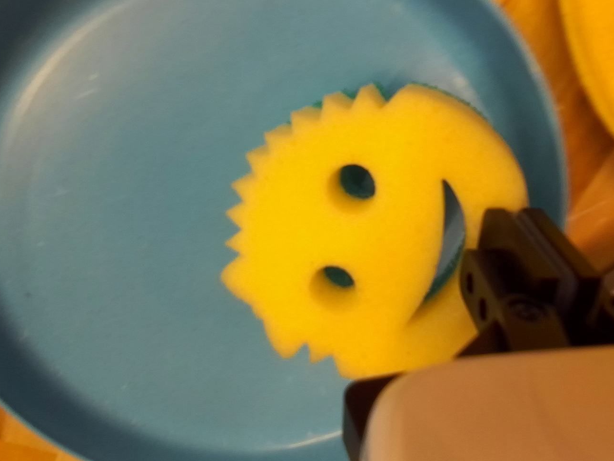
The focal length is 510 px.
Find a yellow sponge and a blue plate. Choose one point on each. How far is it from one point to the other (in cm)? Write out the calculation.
Yellow sponge: pixel (336, 242), depth ≈ 16.6 cm
Blue plate: pixel (101, 102), depth ≈ 18.9 cm
Difference in the image plane ≈ 10.1 cm
Depth difference = 18.9 - 16.6 = 2.3 cm
Distance = sqrt(difference in the image plane^2 + depth difference^2) = sqrt(10.1^2 + 2.3^2) = 10.4 cm
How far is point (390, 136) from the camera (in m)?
0.154
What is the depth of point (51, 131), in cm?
19.2
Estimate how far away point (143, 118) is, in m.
0.192
